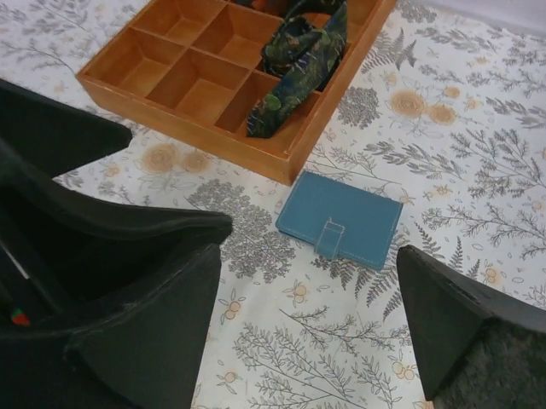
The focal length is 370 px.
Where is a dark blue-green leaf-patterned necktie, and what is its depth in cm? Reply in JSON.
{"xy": [302, 53], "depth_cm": 36.6}
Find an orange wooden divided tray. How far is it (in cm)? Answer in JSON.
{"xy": [174, 74], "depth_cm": 40.5}
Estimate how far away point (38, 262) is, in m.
0.095
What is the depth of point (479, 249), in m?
0.352
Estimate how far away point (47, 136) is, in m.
0.180
